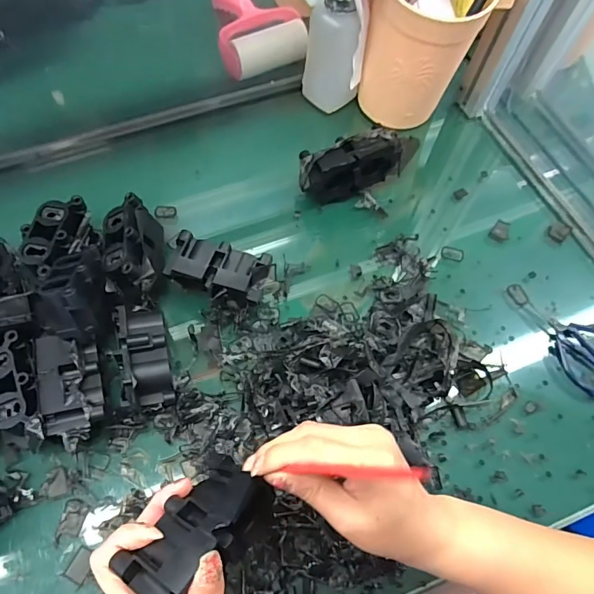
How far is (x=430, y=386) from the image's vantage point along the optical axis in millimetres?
435

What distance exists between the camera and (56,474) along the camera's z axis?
1.183ft

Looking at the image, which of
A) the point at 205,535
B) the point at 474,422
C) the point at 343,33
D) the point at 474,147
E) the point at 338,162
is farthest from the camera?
the point at 474,147

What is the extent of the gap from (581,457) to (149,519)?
398mm

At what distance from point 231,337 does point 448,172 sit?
0.467m

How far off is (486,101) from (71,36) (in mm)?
611

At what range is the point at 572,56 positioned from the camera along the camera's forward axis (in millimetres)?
725

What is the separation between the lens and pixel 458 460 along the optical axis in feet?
1.320

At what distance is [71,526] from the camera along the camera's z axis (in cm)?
34.0

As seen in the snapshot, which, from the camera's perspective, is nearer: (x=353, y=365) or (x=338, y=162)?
(x=353, y=365)

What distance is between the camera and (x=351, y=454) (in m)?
0.230

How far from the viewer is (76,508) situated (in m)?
0.348

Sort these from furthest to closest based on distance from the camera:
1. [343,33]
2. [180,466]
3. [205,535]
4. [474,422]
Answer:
[343,33] → [474,422] → [180,466] → [205,535]

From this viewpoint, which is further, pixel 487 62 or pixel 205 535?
pixel 487 62

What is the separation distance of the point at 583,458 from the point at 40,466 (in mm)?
508

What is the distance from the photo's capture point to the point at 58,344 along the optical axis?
376mm

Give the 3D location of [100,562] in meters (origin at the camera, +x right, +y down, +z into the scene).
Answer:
(-0.112, 0.152, 0.222)

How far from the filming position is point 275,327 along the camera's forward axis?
18.00 inches

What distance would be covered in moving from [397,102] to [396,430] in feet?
1.325

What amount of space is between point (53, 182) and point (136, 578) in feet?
1.866

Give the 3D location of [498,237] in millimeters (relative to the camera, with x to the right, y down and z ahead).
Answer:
(233, -61, 555)

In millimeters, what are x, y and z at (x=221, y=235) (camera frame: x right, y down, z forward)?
(-144, -104, 845)

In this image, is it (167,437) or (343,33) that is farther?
(343,33)
